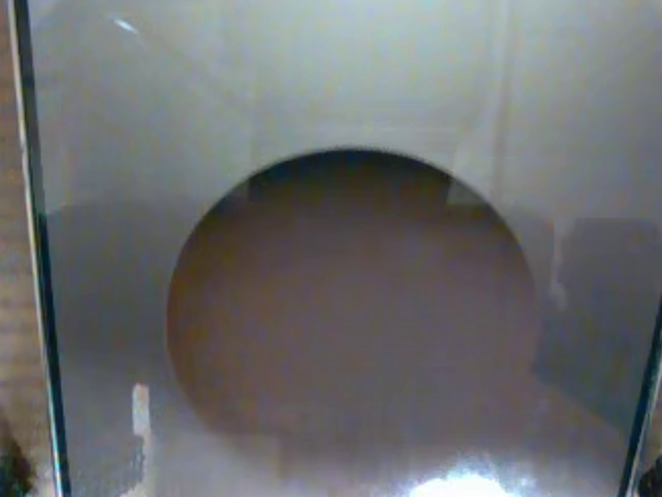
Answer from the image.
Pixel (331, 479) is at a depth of 3.5 inches.
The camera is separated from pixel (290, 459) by 3.5 inches.
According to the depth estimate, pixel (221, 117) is 2.9 inches from the camera.
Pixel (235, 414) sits 3.4 inches from the camera.
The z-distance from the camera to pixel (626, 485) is 3.5 inches.
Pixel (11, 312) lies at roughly 3.6 inches from the camera.
